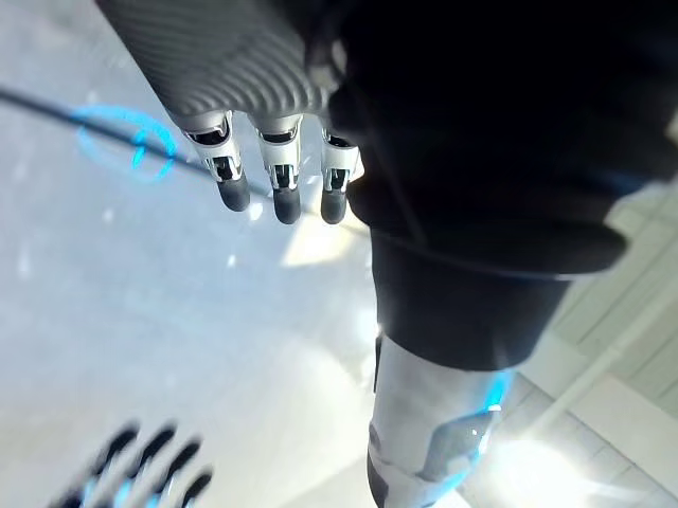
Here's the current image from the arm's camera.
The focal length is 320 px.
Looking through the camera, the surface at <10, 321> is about 152 millimetres away.
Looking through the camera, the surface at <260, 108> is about 75 millimetres away.
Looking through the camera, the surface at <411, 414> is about 84 millimetres away.
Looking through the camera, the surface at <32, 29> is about 117 millimetres away.
